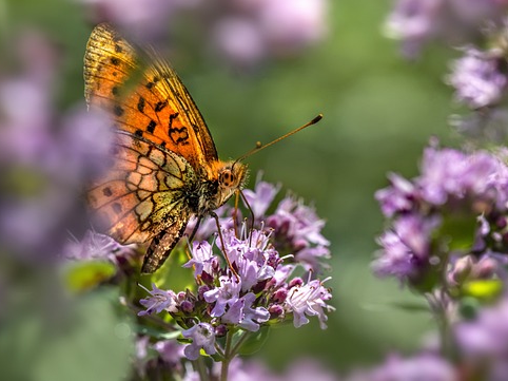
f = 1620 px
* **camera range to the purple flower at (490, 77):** 8 inches
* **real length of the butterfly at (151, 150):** 1 inch
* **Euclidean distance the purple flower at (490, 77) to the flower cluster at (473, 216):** 1 inch
